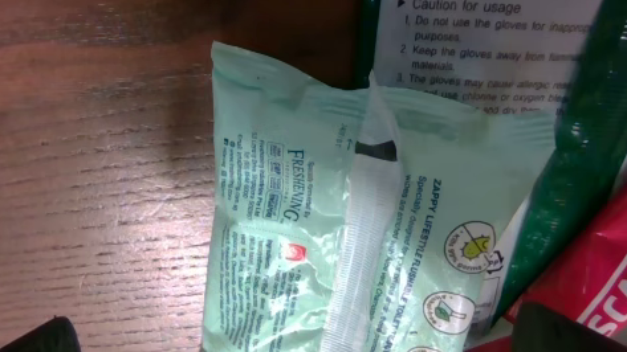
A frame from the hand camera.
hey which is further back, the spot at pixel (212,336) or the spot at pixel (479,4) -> The spot at pixel (212,336)
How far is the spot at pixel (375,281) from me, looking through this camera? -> 114 millimeters
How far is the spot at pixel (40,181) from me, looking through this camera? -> 127 millimeters
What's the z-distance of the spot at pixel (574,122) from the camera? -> 119 millimeters
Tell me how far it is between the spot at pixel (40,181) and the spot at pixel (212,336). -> 72 millimeters
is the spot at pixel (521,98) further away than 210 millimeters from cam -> Nope
